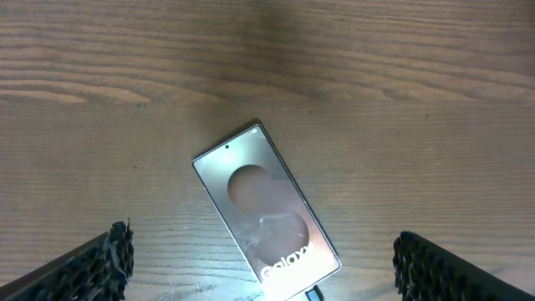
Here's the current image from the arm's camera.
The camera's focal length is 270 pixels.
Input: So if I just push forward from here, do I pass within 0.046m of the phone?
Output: No.
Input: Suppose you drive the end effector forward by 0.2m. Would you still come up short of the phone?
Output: No.
